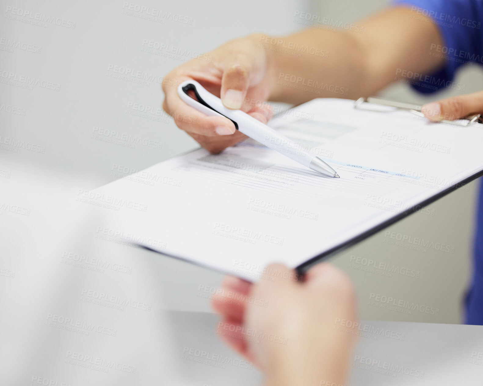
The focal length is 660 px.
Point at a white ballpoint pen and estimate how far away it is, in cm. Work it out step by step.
Position in the image: (252, 126)
Edge pixels: (179, 86), (338, 177)
Span in pixels = sqrt((338 - 179)**2 + (177 - 86)**2) = 183 px
True span ~ 12.8 cm
Distance = focal length * true span / span in pixels = 660 * 12.8 / 183 = 46.2 cm
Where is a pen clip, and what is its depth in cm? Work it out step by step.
Position in the image: (200, 99)
Edge pixels: (179, 84), (237, 126)
Span in pixels = sqrt((237 - 179)**2 + (126 - 84)**2) = 72 px
True span ~ 5.3 cm
Distance = focal length * true span / span in pixels = 660 * 5.3 / 72 = 48.6 cm
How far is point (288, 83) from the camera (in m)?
0.61
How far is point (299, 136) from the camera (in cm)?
49.5
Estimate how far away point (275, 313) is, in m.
0.35
